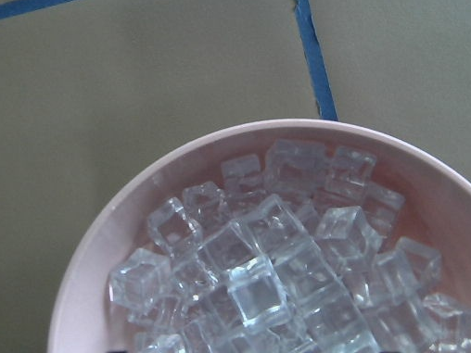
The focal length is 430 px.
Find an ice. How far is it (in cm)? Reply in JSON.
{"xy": [140, 279], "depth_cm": 20.8}
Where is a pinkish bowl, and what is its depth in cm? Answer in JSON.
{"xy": [449, 216], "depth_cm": 19.2}
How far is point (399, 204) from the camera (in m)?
0.213
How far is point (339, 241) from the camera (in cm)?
20.1
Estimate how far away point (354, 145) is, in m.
0.188
